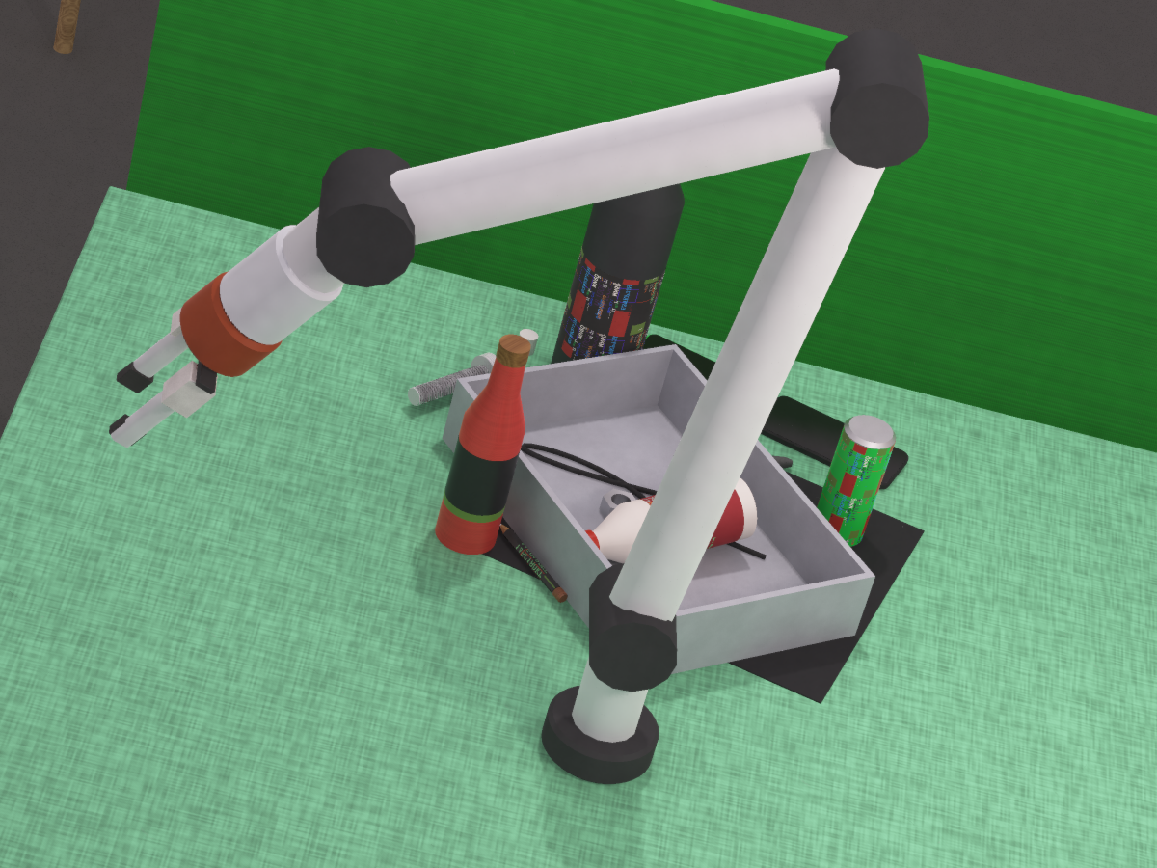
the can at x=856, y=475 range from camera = 361 cm
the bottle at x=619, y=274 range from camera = 368 cm
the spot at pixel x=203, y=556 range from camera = 344 cm
